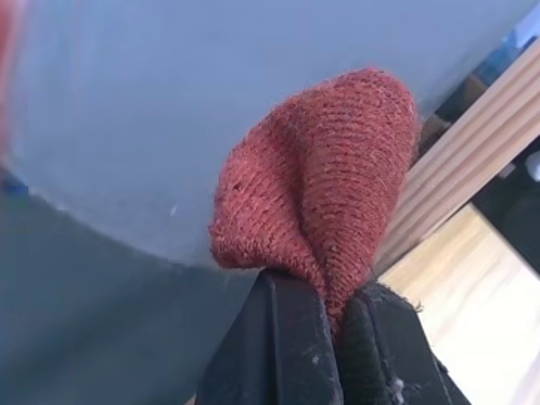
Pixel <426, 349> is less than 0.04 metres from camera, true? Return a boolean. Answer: false
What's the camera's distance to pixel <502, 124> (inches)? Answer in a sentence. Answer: Seen from the camera, pixel <502, 124> lies at a depth of 15.9 inches.
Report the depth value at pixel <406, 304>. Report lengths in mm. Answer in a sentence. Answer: From where the picture was taken, pixel <406, 304> is about 81 millimetres away.
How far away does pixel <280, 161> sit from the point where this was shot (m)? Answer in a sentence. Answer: From the lens, pixel <280, 161> is about 0.102 metres away.
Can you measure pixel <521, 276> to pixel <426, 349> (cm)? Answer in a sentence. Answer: A straight line from pixel <521, 276> to pixel <426, 349> would be 42.5 centimetres long.
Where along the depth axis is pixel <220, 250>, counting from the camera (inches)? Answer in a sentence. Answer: In this image, the depth of pixel <220, 250> is roughly 3.7 inches.
